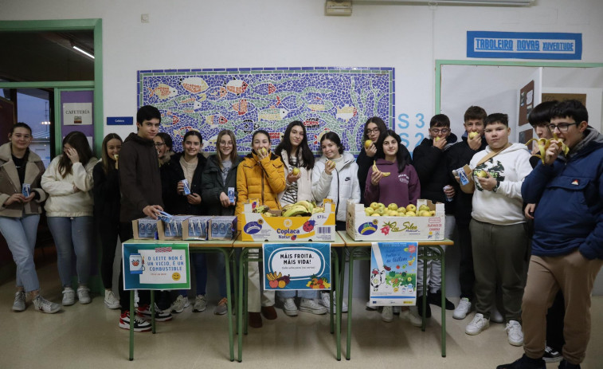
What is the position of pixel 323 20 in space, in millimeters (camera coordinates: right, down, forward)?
(230, -1693, 3766)

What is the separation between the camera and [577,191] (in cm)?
202

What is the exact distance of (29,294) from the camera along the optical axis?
3.41m

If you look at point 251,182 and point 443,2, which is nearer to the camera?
point 251,182

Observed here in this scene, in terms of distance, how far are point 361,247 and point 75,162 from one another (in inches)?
113

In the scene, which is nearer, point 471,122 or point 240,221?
point 240,221

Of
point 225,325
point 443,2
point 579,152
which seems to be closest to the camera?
point 579,152

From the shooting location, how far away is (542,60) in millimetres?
3818

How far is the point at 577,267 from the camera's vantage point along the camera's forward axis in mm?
2016

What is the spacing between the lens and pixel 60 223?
11.8 ft

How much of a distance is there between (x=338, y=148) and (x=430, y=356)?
6.02 ft

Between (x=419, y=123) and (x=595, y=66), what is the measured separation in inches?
76.6

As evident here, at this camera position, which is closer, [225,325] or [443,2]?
[225,325]

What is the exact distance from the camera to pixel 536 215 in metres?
2.20

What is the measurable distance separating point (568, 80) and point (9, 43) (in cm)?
622

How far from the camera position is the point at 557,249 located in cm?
207

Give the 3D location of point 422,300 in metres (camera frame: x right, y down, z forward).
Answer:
(1.06, 1.02, 3.20)

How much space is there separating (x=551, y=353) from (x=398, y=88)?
8.54 feet

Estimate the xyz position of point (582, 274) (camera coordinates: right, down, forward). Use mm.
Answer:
(1558, 499, 2021)

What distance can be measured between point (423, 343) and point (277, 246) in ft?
4.58

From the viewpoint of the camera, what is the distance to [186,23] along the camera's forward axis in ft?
12.4

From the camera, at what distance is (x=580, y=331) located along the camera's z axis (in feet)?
6.95

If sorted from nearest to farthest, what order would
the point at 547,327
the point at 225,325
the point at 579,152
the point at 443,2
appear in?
the point at 579,152 < the point at 547,327 < the point at 225,325 < the point at 443,2
